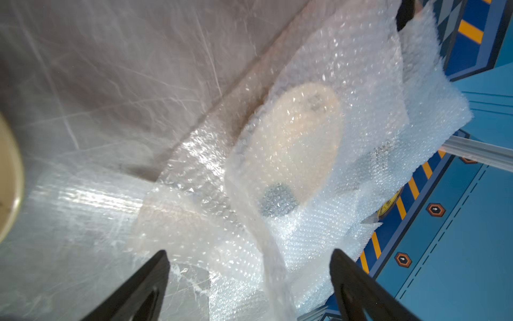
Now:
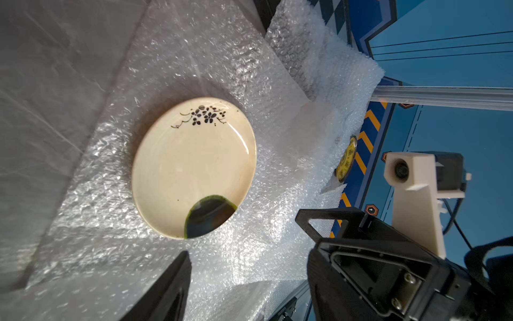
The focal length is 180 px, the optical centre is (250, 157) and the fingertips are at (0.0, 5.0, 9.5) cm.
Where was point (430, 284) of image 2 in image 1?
out of view
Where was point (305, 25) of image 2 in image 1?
[424, 46]
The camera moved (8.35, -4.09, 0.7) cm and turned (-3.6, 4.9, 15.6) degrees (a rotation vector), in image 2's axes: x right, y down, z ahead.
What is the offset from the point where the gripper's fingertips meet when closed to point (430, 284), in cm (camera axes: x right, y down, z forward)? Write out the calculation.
Same point in image 1: out of view, so can't triangulate
Estimated depth ≈ 12.8 cm
Right of the camera ≈ 12.8 cm
Down from the camera ≈ 8.5 cm
From the fingertips = (right, down, depth) - fingertips = (12.8, 8.5, 12.8) - (0.0, 5.0, 9.5) = (12.8, 3.5, 3.3) cm
Between the fingers? no
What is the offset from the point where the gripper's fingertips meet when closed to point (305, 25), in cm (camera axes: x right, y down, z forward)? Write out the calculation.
Same point in image 1: (424, 46)
Lens distortion: small
Without the rotation = (424, 46) rotated by (3.6, -4.9, -15.6) degrees = (368, -2)
Parallax in x = 368 - 305 = 63 px
Pixels from centre = 368 - 250 = 118 px
Depth = (focal length * move right - pixels from centre * move ahead) / parallax = (180 * 8.35 - 118 * 0.7) / 63 = (1503 - 82.6) / 63 = 1420.4 / 63 = 22.5 cm
Right of the camera ≈ 6.9 cm
Down from the camera ≈ -15.5 cm
From the fingertips = (right, down, depth) - fingertips = (6.9, -15.5, 22.5) - (0.0, 5.0, 9.5) = (6.9, -20.5, 13.0) cm
Between the fingers? no
